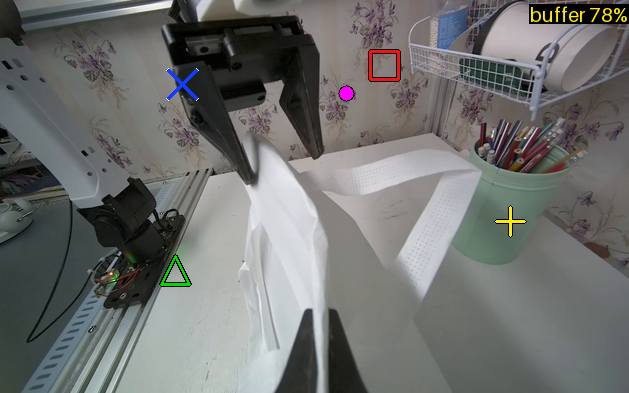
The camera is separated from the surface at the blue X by 13 cm.
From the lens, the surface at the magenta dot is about 63 cm away.
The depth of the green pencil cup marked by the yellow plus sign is 29 cm.
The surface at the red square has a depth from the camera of 61 cm.
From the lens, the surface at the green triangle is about 42 cm away.
